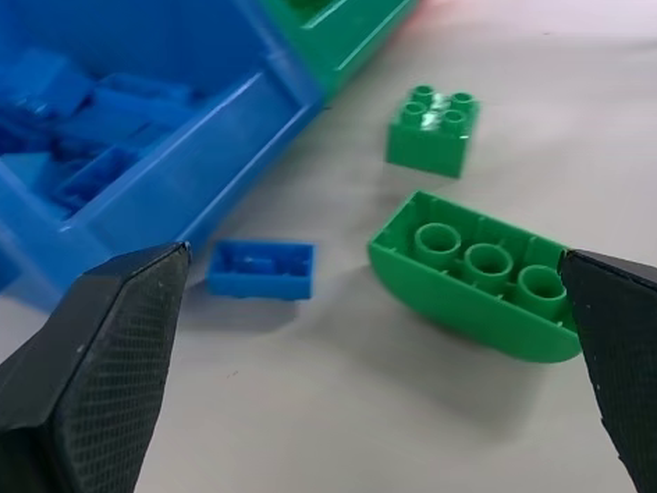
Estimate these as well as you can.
From the look of it, the long green block near <478, 291> is 15 centimeters from the camera.
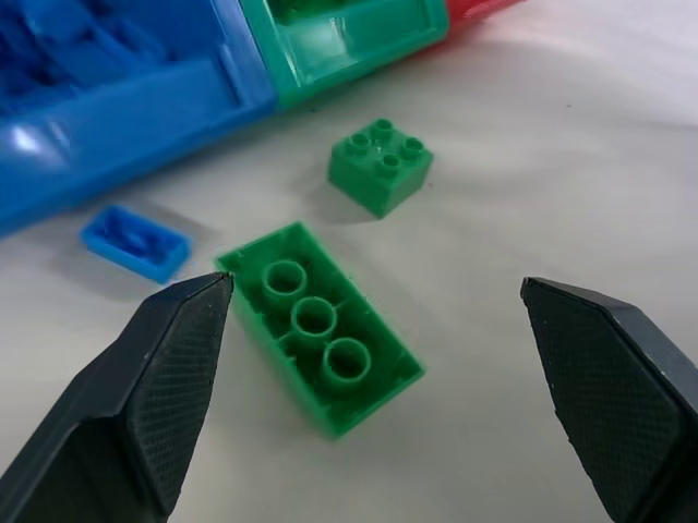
From the look of it, the square green block near <380, 163> is 18 centimeters from the camera.
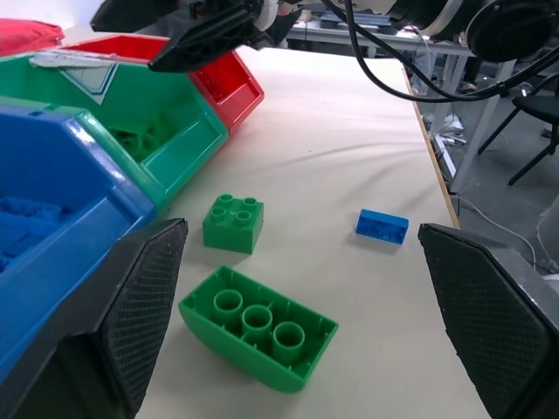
From the look of it, the long green block near <259, 327> is 15 centimeters from the camera.
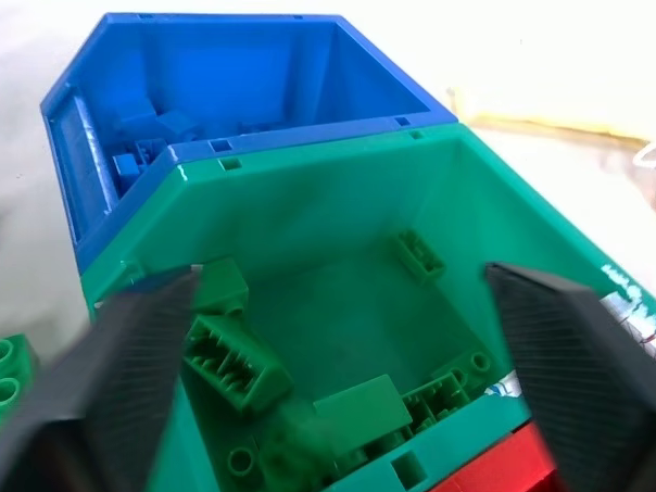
From the look of it, pixel <520, 290> is 9 centimeters from the camera.
